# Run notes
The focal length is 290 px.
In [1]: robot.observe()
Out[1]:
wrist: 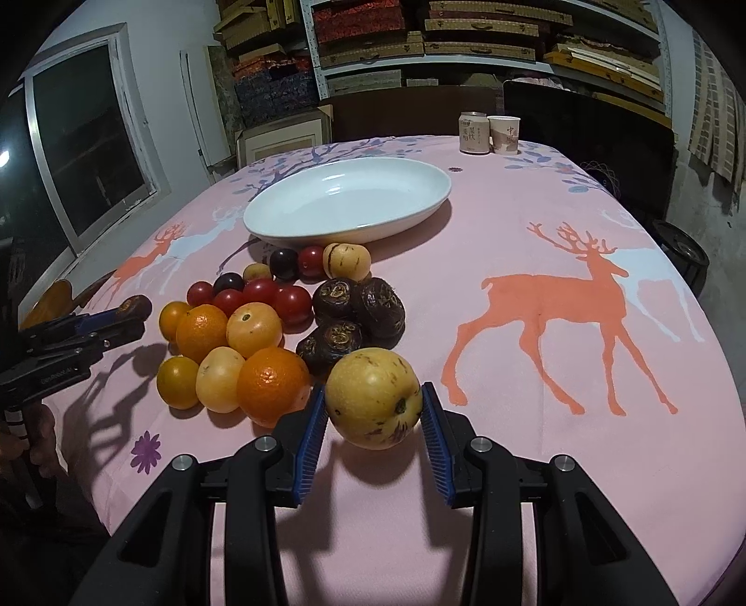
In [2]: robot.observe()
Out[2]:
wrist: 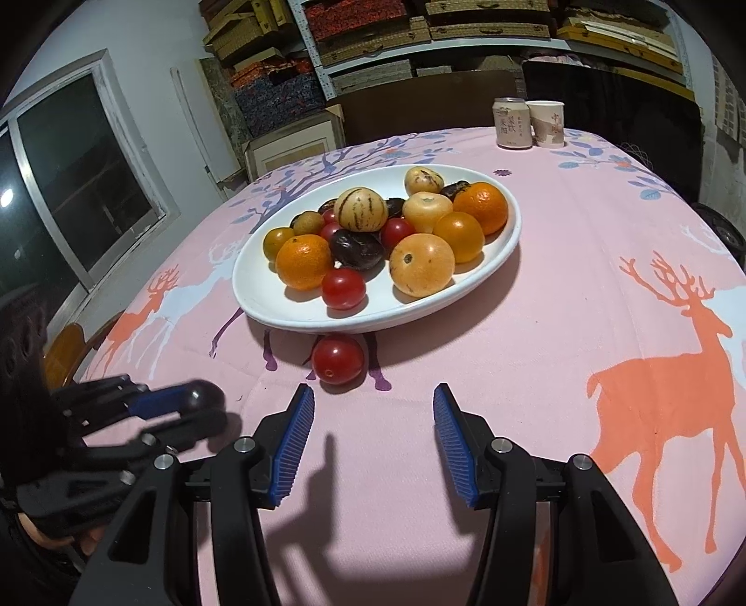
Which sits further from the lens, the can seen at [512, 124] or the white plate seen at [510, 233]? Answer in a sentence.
In this photo, of the white plate seen at [510, 233] and the can seen at [512, 124], the more distant one is the can.
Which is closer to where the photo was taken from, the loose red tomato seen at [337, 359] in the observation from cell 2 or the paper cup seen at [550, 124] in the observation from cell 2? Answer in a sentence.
Between the loose red tomato seen at [337, 359] in the observation from cell 2 and the paper cup seen at [550, 124] in the observation from cell 2, the one more in the foreground is the loose red tomato.
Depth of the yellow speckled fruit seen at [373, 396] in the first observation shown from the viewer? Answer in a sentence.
The distance from the camera to the yellow speckled fruit seen at [373, 396] in the first observation shown is 10.4 centimeters.
